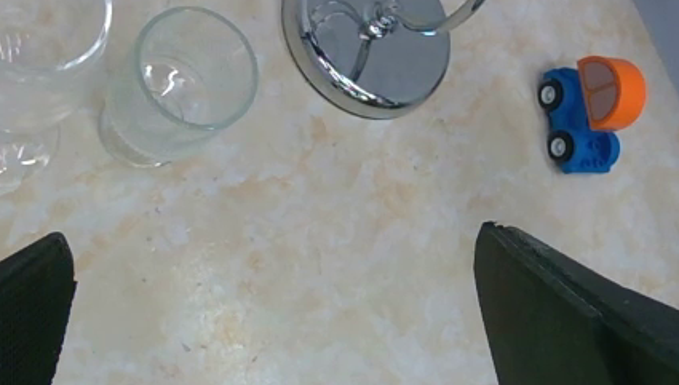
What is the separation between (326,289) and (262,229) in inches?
2.47

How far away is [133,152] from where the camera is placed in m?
0.422

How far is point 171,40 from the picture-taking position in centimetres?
35.4

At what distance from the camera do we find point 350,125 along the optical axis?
0.528m

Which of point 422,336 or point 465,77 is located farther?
point 465,77

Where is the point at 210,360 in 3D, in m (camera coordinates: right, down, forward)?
(-0.082, 0.105, 0.436)

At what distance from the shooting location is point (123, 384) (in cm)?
40.6

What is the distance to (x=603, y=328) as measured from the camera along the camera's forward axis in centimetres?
9.6

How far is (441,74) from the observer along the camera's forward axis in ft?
1.832

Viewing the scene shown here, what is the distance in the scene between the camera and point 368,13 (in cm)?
53.0

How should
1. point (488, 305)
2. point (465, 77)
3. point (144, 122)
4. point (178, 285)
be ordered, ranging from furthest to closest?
point (465, 77) → point (178, 285) → point (144, 122) → point (488, 305)

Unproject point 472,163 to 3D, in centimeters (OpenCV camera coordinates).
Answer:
(10.8, -2.4, 58.1)

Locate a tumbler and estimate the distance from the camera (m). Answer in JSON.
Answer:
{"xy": [181, 83], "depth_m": 0.373}

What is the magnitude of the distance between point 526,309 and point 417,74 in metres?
0.439

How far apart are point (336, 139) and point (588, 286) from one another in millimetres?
415

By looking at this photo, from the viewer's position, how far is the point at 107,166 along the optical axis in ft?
1.402

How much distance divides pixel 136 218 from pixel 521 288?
0.345 m

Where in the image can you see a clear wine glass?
[23,35]

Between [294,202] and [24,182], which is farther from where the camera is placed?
[294,202]
